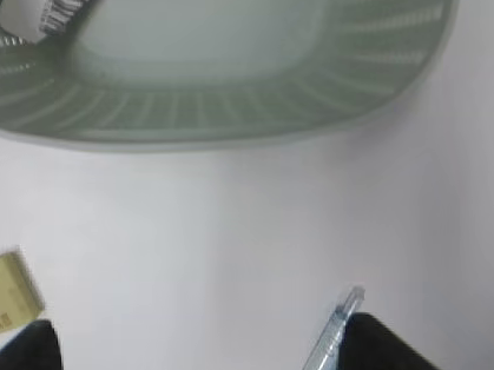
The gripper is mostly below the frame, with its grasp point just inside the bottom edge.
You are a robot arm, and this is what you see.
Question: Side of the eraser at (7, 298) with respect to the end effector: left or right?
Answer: left

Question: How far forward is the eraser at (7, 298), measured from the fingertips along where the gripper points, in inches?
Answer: 4.6 inches

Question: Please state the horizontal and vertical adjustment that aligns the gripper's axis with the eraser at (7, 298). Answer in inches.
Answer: left by 3.2 inches, then down by 2.0 inches

